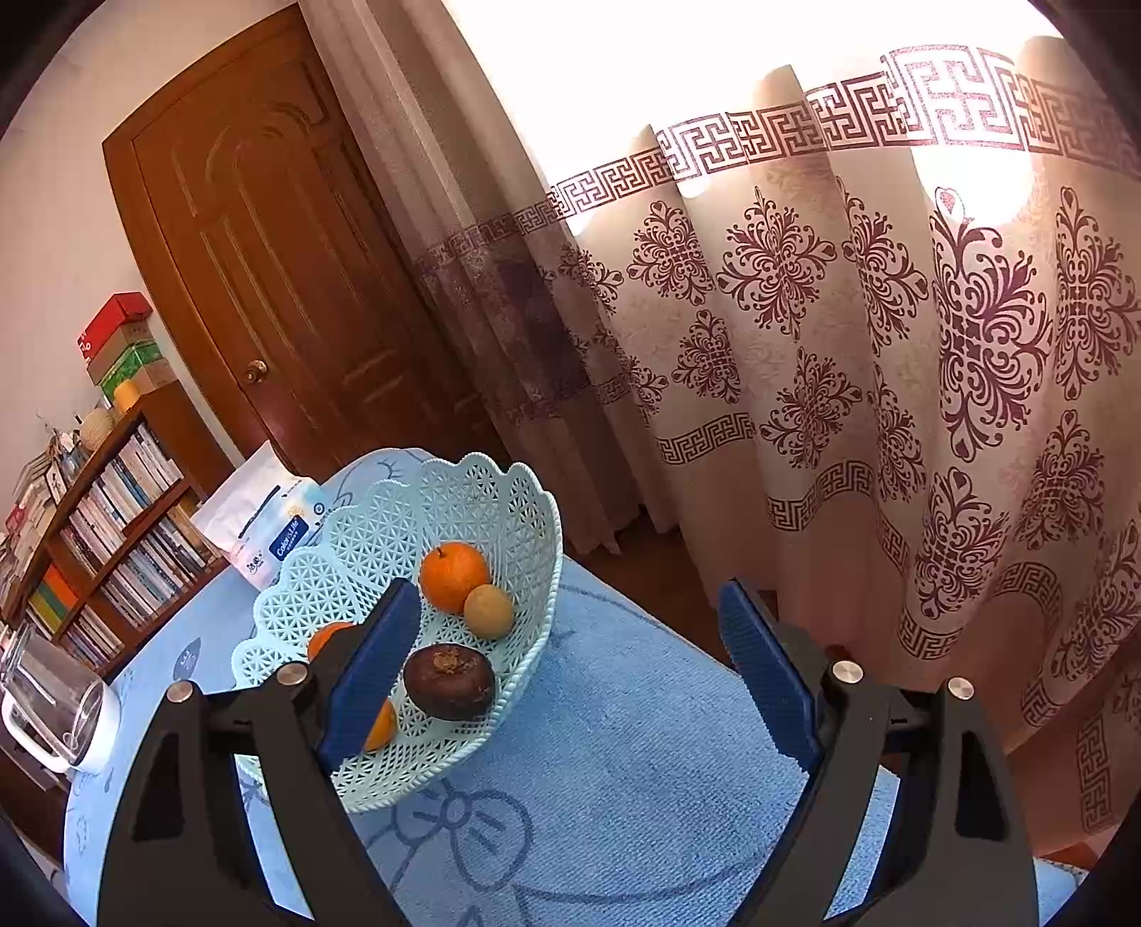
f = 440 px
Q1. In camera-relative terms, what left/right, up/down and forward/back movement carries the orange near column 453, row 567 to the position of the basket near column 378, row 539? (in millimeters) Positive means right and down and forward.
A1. -70, -3, +59

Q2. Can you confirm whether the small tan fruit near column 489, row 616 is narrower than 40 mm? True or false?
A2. True

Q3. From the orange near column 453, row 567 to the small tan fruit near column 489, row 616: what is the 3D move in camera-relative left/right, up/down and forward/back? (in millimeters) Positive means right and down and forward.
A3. +22, +19, -20

